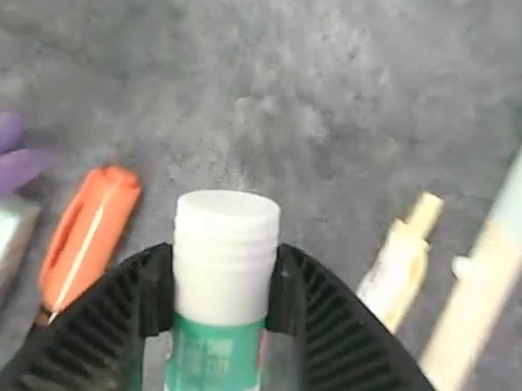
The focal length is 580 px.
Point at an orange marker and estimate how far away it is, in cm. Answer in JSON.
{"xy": [96, 214], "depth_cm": 15.0}
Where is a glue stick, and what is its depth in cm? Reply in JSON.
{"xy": [225, 246], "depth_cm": 11.1}
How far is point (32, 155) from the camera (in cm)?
15.7
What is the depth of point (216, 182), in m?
0.159
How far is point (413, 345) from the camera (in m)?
0.168
